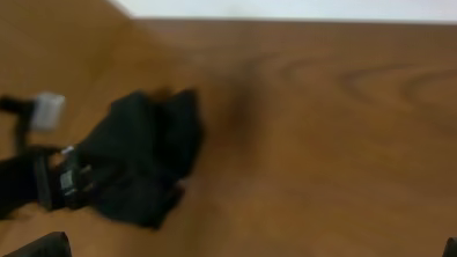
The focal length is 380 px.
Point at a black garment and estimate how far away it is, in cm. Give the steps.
Location: (147, 136)
Edge pixels: (113, 219), (154, 101)
Size in pixels = sqrt((154 - 113)**2 + (219 - 101)**2) = 125 px
Physical size ~ 23.4 cm
Depth = focal length * physical size / size in pixels = 380 * 23.4 / 125 = 71.1 cm
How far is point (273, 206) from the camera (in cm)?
52.8
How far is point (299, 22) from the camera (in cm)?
65.8
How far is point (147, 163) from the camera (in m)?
0.647
